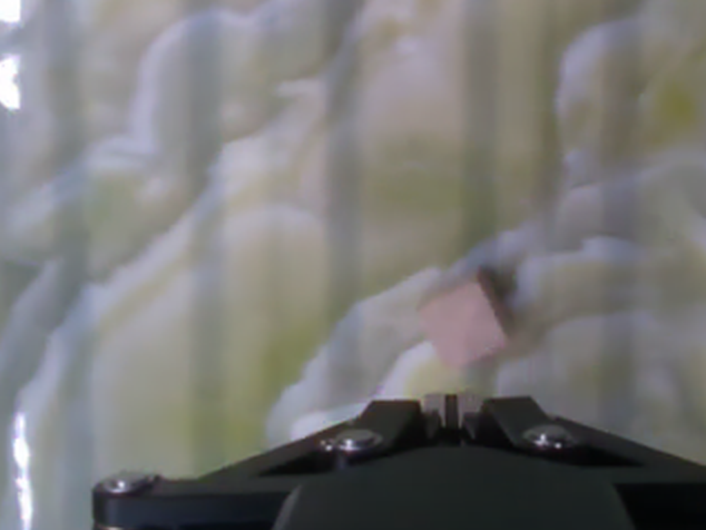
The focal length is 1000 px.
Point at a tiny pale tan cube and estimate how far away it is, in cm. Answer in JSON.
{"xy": [462, 315], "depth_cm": 28.9}
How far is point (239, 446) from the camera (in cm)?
29.7
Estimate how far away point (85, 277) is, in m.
0.295
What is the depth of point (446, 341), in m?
0.291
